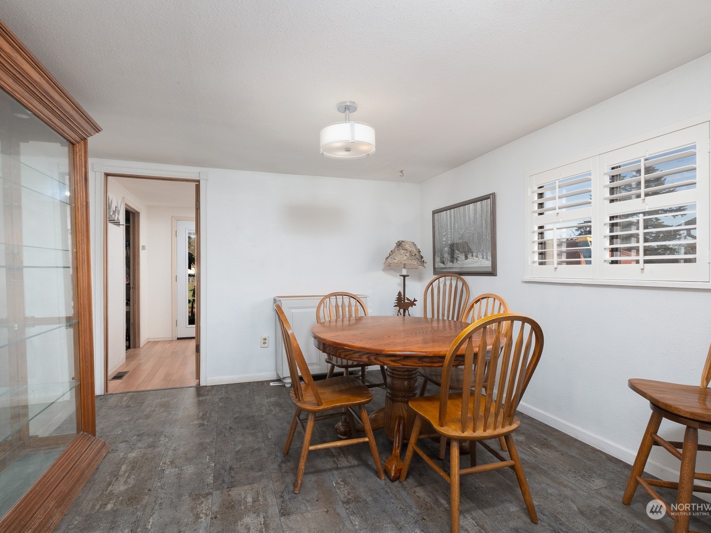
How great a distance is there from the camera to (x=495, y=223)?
10.4ft

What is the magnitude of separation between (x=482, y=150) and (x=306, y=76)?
188 cm

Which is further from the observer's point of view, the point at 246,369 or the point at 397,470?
the point at 246,369

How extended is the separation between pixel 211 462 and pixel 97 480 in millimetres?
582

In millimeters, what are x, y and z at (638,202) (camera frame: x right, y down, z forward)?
(1610, -364, 2106)

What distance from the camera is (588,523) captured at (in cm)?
162

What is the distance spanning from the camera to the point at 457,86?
2.08 meters

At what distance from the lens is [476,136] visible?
2.88m

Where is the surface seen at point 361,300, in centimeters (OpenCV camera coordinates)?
(6, 33, 347)

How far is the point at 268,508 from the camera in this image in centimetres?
171

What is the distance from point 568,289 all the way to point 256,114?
8.01 feet

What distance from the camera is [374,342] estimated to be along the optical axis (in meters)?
1.92

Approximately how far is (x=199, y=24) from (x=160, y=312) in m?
5.41

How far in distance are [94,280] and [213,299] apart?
1060 millimetres

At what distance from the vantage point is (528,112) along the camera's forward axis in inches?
96.1

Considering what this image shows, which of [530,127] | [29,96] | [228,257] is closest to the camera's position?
[29,96]

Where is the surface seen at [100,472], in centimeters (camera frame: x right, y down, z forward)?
(-144, 116, 199)

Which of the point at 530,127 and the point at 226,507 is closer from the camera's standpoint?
the point at 226,507

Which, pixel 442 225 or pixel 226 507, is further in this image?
pixel 442 225

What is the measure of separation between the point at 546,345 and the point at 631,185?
1.22 metres

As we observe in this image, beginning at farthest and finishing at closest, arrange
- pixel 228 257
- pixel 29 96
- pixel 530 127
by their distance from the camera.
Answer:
pixel 228 257, pixel 530 127, pixel 29 96

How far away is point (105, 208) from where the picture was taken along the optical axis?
334 centimetres

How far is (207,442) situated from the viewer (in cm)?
235
